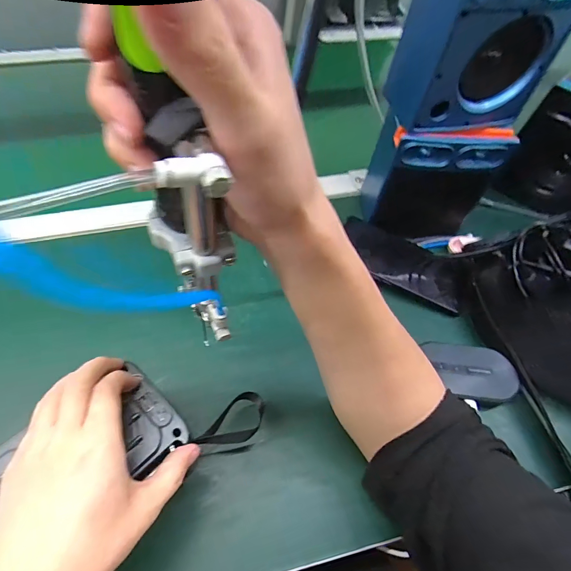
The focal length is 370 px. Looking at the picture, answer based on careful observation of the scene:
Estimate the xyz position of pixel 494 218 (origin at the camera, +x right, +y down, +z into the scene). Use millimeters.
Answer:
(266, -84, 523)

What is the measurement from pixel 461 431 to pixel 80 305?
0.74 m

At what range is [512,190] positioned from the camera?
1.997 feet

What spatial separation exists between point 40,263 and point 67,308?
108 millimetres

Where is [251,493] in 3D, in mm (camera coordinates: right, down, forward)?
(-33, 188, 324)

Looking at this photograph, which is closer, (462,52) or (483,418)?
(462,52)

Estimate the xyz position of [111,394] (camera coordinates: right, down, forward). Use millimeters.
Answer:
(-113, 71, 225)

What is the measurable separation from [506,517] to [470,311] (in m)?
0.26

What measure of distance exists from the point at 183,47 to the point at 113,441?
0.20 meters

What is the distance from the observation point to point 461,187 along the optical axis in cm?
50.4

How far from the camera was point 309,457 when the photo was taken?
1.086 feet

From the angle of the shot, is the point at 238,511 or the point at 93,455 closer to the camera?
the point at 93,455

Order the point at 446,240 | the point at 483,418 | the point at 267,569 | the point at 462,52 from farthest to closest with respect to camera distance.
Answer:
the point at 446,240 > the point at 483,418 > the point at 462,52 > the point at 267,569

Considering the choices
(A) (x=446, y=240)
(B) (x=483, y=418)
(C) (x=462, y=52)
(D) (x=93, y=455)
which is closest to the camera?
(D) (x=93, y=455)

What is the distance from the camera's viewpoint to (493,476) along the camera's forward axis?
253mm

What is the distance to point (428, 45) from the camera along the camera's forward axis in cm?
35.5

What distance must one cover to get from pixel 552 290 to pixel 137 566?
0.49 m

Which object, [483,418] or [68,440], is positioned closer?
[68,440]

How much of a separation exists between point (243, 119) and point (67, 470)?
19.9 cm

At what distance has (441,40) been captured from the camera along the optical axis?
338 millimetres

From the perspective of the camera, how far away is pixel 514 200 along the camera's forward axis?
60.8 cm

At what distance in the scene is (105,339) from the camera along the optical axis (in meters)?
0.77

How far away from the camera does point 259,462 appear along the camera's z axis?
334 mm
